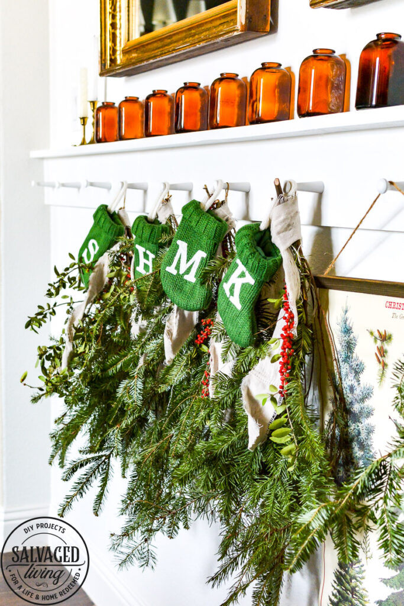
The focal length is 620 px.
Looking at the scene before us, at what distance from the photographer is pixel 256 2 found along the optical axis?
1.03 metres

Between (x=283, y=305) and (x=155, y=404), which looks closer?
(x=283, y=305)

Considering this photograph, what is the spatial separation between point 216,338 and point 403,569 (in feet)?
1.35

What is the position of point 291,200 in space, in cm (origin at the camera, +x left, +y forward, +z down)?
(-12, 87, -14)

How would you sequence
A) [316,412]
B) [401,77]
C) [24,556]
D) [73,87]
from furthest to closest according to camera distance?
[24,556] → [73,87] → [316,412] → [401,77]

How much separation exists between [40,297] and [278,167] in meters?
1.30

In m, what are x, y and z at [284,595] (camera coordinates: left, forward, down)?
(-0.14, 1.04, 0.49)

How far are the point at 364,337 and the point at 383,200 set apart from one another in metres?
0.18

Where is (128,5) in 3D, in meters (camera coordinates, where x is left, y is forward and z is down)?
(0.17, 1.44, -0.69)

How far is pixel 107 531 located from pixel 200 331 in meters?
0.92

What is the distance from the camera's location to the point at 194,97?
1156 millimetres

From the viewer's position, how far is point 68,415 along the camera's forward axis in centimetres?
146

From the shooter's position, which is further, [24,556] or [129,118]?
[24,556]

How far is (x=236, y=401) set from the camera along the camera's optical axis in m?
0.94

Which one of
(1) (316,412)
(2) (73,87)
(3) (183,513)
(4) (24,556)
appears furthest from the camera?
(4) (24,556)

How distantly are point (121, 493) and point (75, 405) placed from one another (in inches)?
16.3

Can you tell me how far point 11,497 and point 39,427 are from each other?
26 centimetres

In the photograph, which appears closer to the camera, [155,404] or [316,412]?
[316,412]

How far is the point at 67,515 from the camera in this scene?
2.00 meters

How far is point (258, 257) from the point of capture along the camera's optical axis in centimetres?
85

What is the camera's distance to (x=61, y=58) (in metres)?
1.95

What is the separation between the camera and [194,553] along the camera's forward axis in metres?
1.33

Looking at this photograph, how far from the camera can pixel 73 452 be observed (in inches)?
76.0
